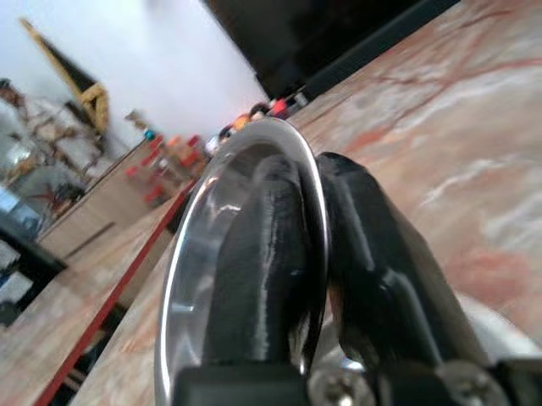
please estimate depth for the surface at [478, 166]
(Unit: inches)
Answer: It's roughly 10.9 in from the lens.
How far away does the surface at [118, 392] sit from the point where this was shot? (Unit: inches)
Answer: Its depth is about 15.5 in.
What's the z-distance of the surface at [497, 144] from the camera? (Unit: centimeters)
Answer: Maybe 28.1 cm.
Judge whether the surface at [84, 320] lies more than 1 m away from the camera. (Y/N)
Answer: N
